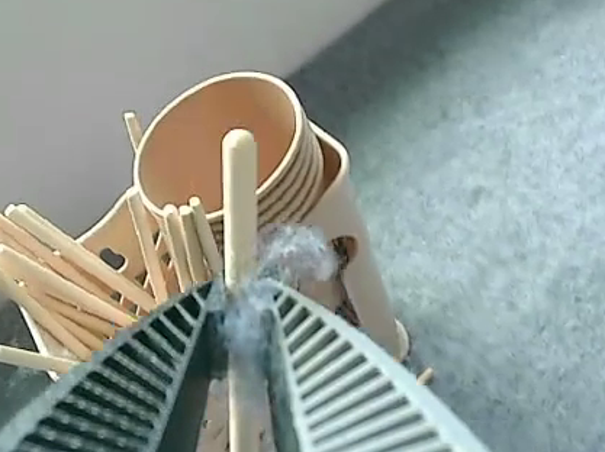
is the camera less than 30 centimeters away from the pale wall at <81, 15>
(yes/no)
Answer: no
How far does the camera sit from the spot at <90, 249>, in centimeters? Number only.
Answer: 29.7
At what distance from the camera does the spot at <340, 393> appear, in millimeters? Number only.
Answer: 99
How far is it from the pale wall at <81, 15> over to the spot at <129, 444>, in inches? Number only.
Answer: 15.8
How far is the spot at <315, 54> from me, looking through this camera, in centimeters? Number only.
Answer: 58.0
